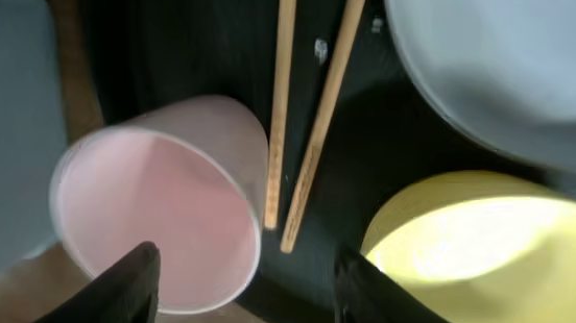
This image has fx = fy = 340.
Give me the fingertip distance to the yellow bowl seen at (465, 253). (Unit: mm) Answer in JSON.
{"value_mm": 152}
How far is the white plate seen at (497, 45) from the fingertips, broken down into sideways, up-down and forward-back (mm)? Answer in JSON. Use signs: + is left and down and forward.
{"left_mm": -109, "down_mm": -47, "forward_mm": 77}
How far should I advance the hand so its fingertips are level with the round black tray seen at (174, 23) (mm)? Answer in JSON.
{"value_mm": 111}
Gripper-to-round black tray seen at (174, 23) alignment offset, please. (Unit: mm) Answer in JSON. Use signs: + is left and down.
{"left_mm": 36, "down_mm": -52}
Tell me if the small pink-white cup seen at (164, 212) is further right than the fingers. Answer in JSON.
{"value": false}
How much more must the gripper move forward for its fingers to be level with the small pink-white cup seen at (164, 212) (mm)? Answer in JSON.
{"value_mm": 52}
